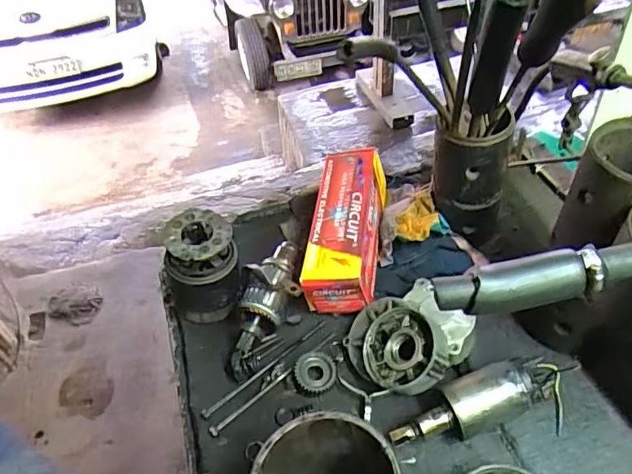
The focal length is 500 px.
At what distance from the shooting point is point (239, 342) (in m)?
0.542

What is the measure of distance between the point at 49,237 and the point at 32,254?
12.3cm

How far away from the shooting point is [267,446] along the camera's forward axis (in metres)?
0.378

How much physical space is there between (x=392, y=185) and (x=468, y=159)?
0.185 m

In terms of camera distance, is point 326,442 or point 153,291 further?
point 153,291

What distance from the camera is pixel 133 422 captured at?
4.537 ft

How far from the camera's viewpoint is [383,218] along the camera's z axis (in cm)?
62.1

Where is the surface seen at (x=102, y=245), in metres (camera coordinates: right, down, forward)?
(-0.927, 0.037, 2.202)

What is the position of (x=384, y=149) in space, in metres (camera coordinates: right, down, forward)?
(0.358, -0.454, 2.610)

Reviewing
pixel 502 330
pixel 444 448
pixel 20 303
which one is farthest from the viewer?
pixel 20 303

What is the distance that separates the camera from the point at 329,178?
64.1 cm

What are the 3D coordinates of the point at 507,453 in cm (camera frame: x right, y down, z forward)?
(17.8, 20.0, 46.4)

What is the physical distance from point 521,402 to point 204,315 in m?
0.346

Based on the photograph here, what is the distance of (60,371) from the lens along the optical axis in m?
1.512

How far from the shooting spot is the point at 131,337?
1539 mm

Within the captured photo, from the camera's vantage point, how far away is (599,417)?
472 mm

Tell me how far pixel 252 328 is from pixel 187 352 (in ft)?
0.286

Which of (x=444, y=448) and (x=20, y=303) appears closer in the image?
(x=444, y=448)

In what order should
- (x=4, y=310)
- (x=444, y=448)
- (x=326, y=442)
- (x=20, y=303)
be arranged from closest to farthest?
1. (x=326, y=442)
2. (x=444, y=448)
3. (x=4, y=310)
4. (x=20, y=303)

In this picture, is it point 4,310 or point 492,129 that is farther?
point 4,310

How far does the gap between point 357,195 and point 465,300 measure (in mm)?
308

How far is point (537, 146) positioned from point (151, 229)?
73.96 inches

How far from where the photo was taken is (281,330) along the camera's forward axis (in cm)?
57.7
